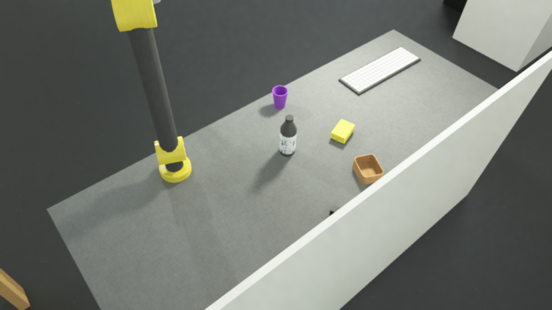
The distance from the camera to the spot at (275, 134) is 5 feet.
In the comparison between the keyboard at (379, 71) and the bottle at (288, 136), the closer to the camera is the bottle.
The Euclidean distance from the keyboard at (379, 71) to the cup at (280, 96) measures 2 feet.
